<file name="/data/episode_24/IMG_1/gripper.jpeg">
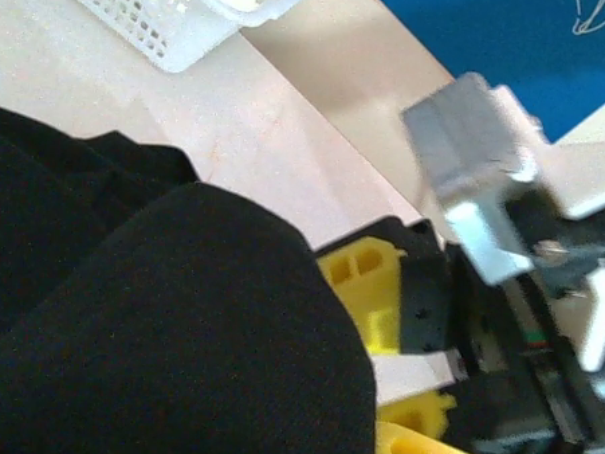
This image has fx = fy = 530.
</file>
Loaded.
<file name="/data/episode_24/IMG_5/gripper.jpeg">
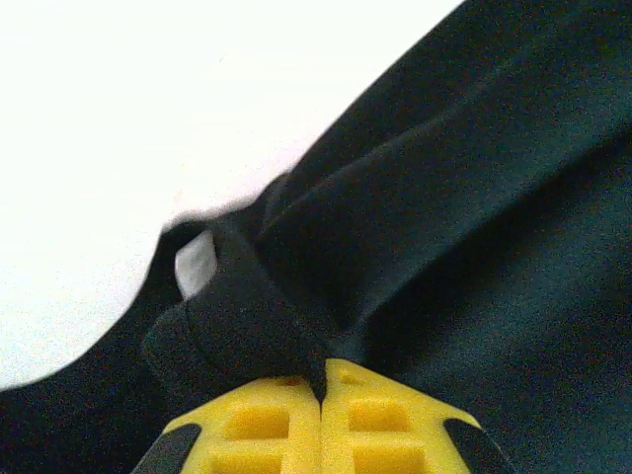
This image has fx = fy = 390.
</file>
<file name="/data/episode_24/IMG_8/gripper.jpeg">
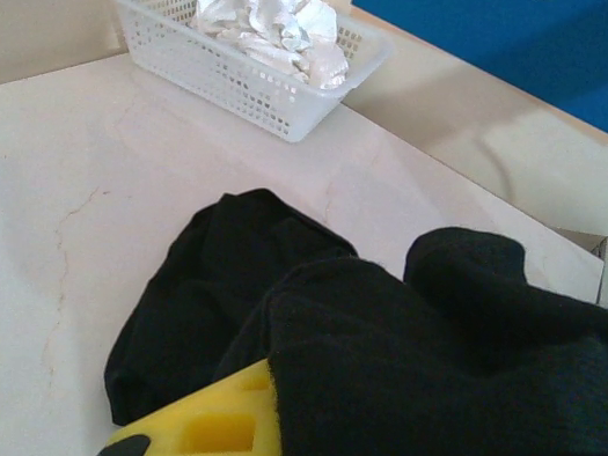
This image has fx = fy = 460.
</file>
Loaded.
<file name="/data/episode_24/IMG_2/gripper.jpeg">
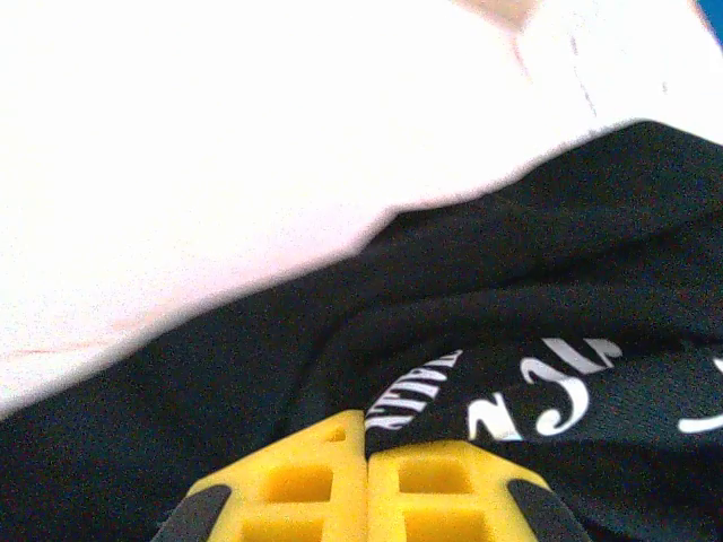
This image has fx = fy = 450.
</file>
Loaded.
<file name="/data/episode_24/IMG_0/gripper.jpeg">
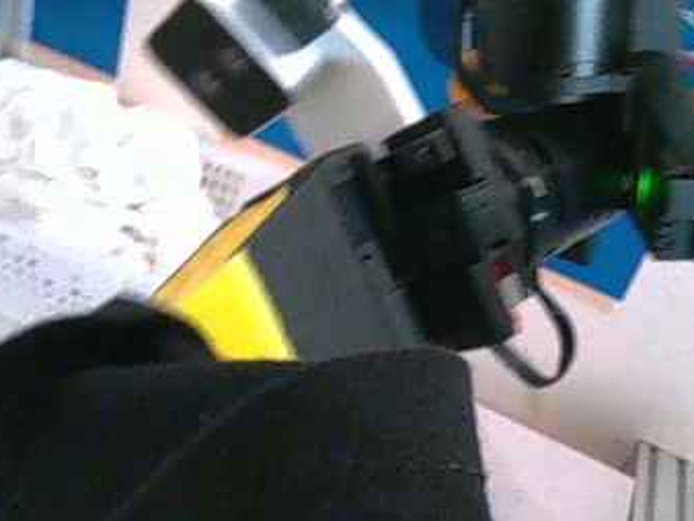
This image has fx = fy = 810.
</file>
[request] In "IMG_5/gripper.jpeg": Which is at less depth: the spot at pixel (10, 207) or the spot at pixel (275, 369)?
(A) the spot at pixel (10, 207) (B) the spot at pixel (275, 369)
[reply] B
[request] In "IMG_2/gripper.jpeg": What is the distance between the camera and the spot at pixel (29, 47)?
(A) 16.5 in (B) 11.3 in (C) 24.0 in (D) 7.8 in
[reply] D
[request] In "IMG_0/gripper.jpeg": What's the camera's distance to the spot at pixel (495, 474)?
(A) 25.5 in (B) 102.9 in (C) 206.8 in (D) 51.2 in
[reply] A
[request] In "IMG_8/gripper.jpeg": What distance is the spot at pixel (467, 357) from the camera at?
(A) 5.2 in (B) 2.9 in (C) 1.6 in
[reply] B
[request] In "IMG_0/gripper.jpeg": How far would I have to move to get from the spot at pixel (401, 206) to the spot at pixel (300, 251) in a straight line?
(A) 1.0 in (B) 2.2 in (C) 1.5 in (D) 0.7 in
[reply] C
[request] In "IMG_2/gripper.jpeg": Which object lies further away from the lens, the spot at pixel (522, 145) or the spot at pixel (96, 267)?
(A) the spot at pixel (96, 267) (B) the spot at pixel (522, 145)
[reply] B
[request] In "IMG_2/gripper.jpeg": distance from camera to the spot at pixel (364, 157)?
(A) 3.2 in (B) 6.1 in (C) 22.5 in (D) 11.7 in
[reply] D
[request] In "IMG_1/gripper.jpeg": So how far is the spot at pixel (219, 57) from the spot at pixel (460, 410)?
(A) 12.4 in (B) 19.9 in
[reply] B
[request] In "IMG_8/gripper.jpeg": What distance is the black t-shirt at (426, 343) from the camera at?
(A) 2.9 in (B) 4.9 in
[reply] A
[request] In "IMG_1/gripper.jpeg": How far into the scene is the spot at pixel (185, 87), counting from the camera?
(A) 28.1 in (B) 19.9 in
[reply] B
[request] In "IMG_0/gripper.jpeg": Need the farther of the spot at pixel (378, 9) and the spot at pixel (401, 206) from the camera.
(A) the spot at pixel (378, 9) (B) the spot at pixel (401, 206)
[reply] A
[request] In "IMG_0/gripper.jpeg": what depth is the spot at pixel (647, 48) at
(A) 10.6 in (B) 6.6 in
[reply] A
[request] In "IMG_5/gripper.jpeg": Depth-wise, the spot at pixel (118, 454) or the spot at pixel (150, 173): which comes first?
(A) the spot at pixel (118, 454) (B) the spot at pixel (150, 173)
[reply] A
